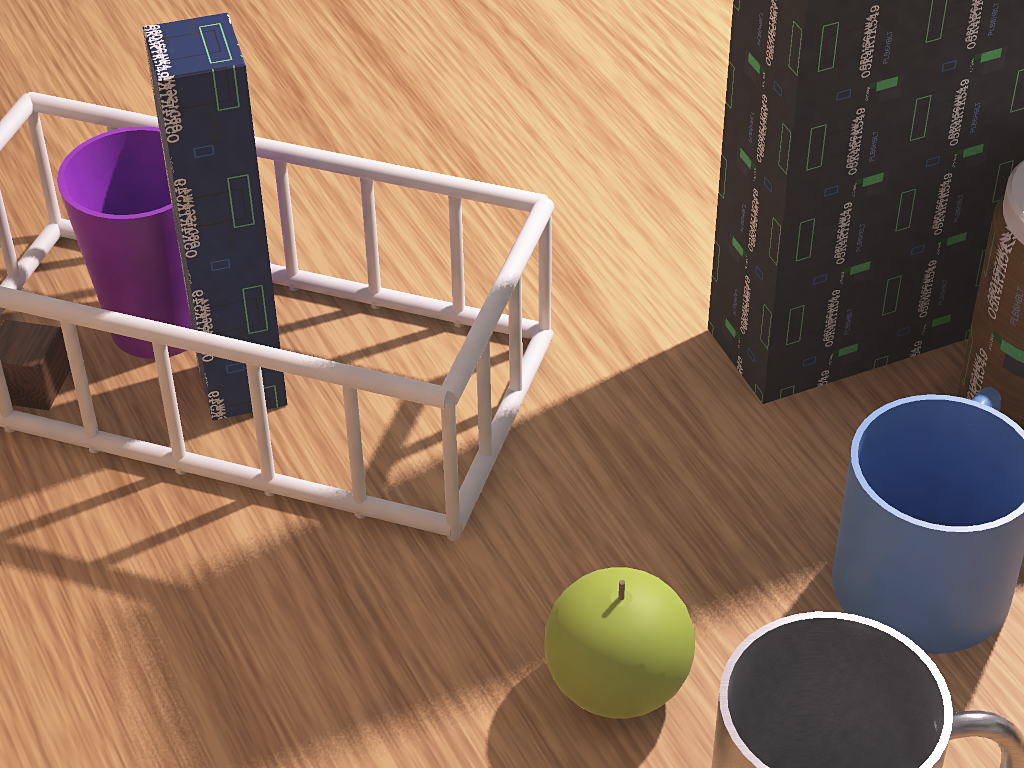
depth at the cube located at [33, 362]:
99.5cm
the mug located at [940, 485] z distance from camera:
93.5cm
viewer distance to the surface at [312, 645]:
90.5cm
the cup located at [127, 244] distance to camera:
97.5cm
